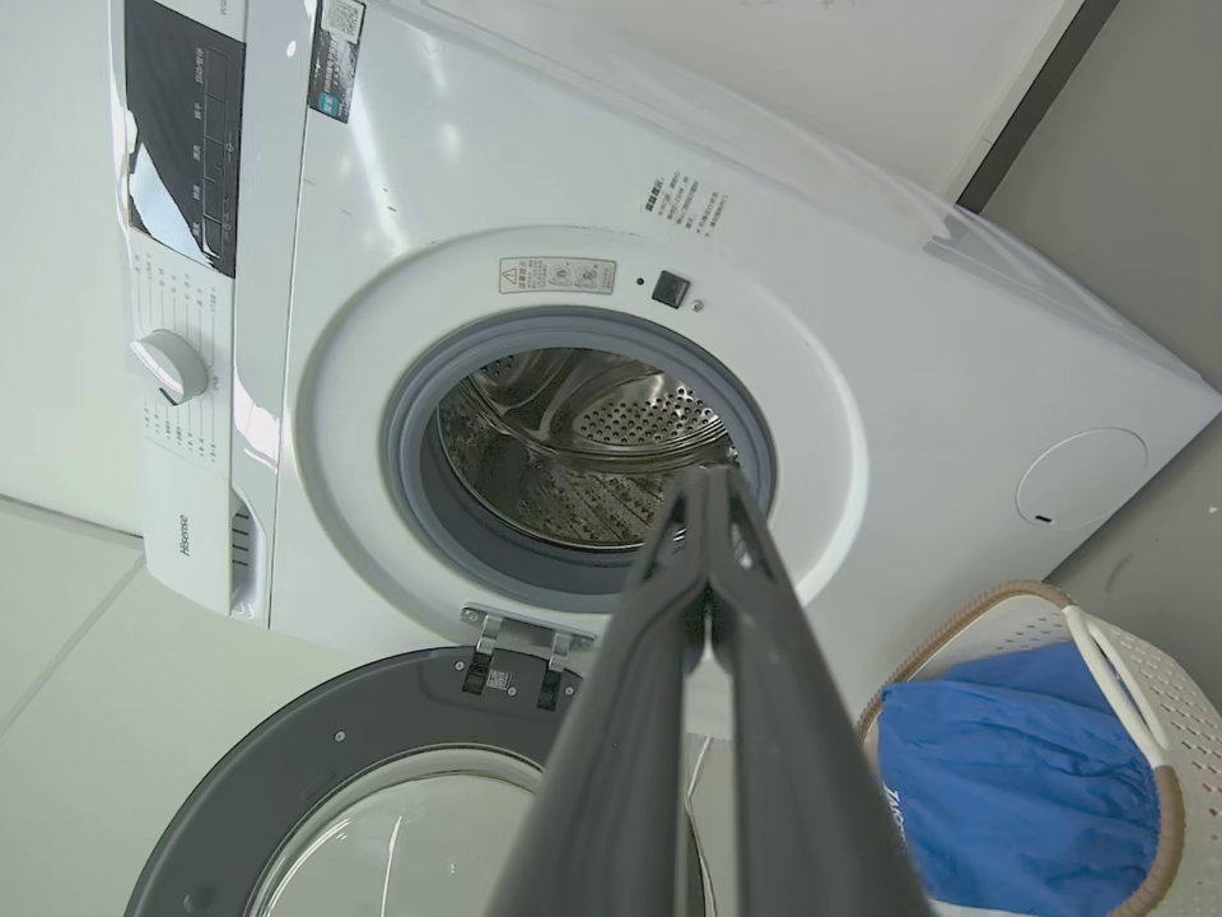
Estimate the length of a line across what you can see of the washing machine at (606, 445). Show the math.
Actual size ≈ 89.4 cm
Edge pixels: (144, 457), (1198, 430)
Apparent size = √((1198 - 144)² + (457 - 430)²) = 1054 px
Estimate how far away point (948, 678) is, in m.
0.557
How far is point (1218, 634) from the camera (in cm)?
48.5
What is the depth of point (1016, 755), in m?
0.489
